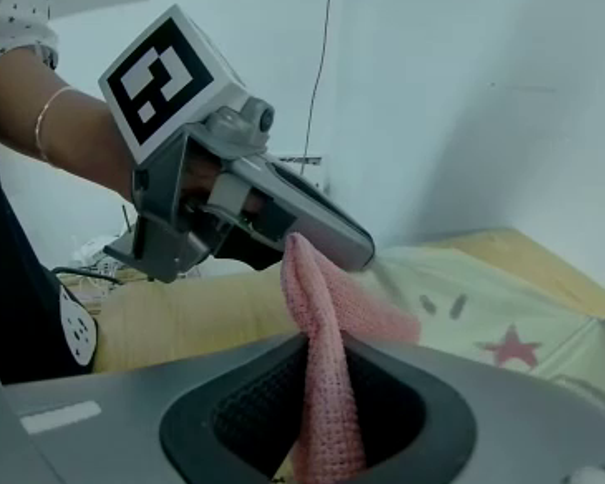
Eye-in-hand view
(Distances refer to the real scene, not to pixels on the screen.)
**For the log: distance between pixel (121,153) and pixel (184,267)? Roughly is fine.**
About 0.08 m apart.

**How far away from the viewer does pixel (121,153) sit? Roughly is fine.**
It's about 0.13 m away.

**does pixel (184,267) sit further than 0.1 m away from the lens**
Yep.

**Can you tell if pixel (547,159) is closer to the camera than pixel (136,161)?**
Nope.

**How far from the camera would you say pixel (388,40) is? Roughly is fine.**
I'd say 0.57 m.

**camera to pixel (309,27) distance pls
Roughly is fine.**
It's 0.69 m away.

